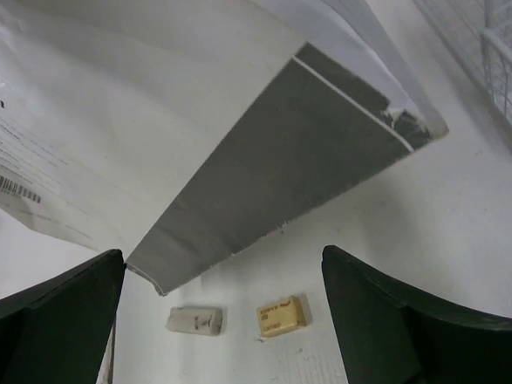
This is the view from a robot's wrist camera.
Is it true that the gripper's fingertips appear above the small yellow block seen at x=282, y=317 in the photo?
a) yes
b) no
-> a)
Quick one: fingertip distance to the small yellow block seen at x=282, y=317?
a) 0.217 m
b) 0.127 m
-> b)
